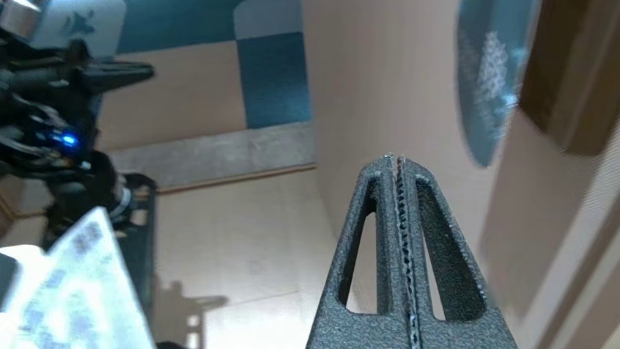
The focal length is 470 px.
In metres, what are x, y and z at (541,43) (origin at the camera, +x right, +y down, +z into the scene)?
(0.116, -0.066, 0.232)

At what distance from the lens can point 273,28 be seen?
210.8cm

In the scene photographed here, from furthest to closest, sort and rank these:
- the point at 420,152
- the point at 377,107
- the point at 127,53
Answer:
1. the point at 127,53
2. the point at 377,107
3. the point at 420,152

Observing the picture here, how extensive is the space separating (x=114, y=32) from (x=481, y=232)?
86.97 inches

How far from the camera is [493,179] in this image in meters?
0.319

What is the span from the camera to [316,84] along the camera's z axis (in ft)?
3.531

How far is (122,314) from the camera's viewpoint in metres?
0.455

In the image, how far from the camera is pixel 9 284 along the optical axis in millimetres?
325

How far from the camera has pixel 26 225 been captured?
55.61 inches

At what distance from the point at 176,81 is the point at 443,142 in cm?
163.0

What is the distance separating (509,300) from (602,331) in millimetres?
62

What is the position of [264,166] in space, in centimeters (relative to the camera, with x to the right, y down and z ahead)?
(-13.6, -2.2, 146.7)

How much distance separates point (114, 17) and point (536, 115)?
2440 mm

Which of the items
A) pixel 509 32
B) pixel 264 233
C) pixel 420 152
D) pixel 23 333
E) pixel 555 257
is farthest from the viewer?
pixel 264 233

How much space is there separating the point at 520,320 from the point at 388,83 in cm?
30.8

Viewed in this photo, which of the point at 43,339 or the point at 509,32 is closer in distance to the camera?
the point at 509,32

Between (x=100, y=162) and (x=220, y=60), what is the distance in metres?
1.391

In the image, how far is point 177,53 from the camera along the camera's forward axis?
2040mm

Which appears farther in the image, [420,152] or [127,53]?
[127,53]

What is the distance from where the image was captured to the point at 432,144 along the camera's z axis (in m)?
0.429

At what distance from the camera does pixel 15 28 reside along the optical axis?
500mm

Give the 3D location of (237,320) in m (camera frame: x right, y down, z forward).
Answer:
(-0.173, 0.349, 1.127)

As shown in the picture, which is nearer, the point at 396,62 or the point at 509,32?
the point at 509,32
